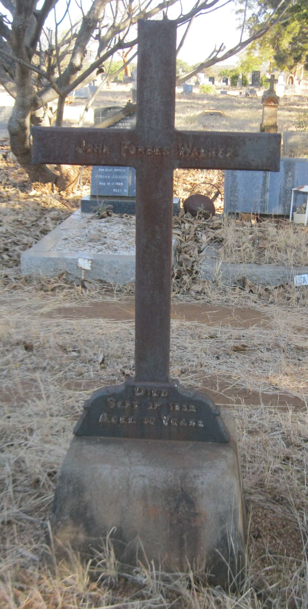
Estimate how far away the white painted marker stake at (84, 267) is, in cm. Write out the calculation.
Edge pixels: (85, 257), (82, 281)
Real size ≈ 24.6 cm
Size in the image = √((85 − 82)² + (281 − 257)²) = 24 px
Focal length ≈ 530 px
Distance from the camera = focal length × real size ÷ size in the image = 530 × 24.6 ÷ 24 = 543.2 cm
